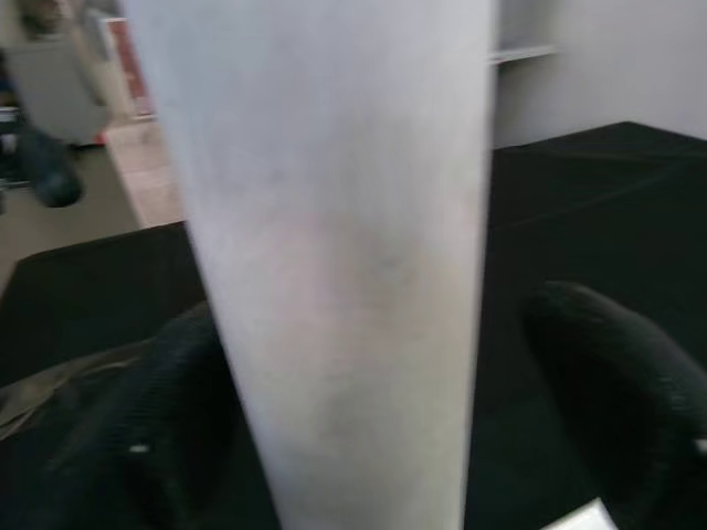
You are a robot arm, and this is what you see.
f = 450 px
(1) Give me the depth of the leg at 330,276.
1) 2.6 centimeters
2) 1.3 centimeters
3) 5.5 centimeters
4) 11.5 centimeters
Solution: 3
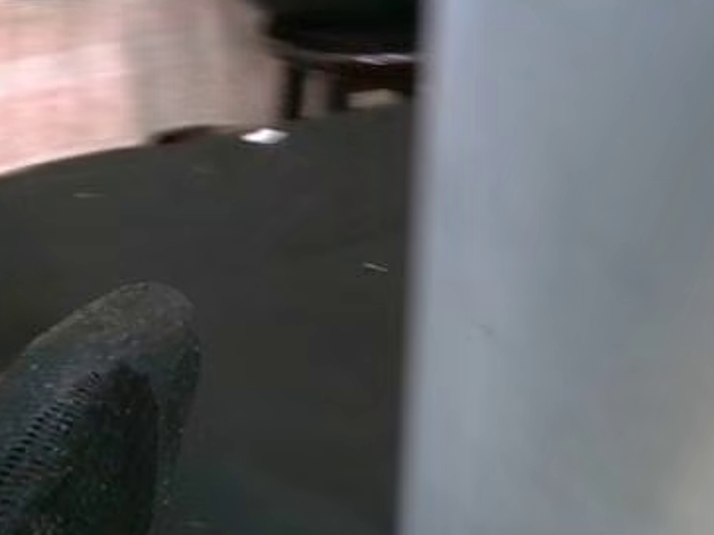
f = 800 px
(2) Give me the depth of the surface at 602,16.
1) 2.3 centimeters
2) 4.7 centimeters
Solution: 2
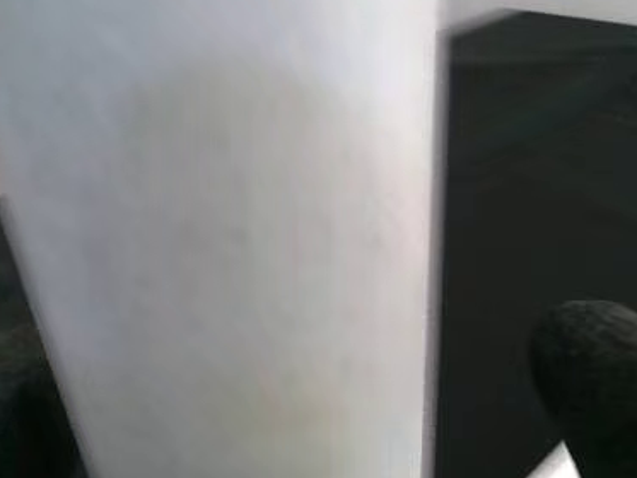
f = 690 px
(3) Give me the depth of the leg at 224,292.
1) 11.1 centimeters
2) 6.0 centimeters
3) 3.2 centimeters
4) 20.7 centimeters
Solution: 2
